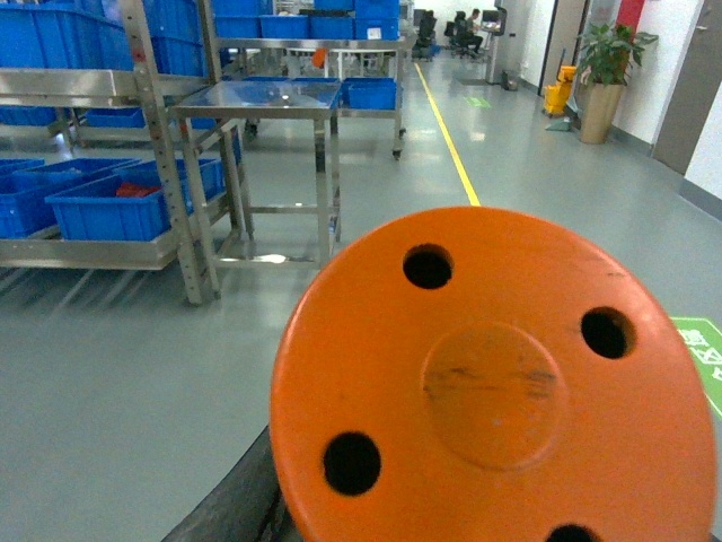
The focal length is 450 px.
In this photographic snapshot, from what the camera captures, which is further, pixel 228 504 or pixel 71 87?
pixel 71 87

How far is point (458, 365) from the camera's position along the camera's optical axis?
2.99 inches

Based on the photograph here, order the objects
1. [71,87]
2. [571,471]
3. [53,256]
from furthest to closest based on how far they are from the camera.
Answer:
[53,256]
[71,87]
[571,471]

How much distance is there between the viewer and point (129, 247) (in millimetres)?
1578

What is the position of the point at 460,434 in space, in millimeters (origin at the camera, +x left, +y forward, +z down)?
(-14, 72, 24)

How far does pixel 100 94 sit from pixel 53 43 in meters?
0.163

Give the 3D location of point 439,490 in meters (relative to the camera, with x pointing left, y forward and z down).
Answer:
(-0.010, 0.068, 0.031)

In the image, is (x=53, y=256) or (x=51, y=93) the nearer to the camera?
(x=51, y=93)

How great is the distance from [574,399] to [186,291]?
2.091m

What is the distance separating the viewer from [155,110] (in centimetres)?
144.9

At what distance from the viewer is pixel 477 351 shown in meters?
0.076

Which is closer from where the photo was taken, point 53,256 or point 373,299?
point 373,299

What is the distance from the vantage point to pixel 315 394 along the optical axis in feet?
0.242

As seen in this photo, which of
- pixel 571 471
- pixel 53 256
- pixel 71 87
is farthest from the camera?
pixel 53 256

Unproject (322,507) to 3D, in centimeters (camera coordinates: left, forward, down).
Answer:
(0.7, 6.7, 3.3)

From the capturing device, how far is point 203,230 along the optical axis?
1.773 metres

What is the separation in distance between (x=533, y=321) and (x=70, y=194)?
6.376 ft

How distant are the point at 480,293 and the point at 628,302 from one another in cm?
2.6

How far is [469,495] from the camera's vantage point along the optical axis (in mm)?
67

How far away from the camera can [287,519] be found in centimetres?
7.8

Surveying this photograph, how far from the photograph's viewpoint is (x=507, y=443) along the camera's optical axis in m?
0.070

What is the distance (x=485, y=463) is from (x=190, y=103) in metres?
1.750
